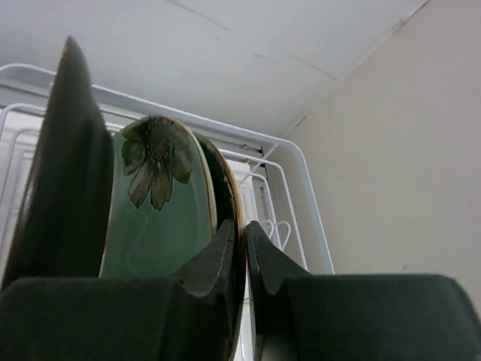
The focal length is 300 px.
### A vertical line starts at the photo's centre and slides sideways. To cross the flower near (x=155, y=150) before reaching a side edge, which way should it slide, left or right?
Left

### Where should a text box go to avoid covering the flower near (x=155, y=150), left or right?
Right

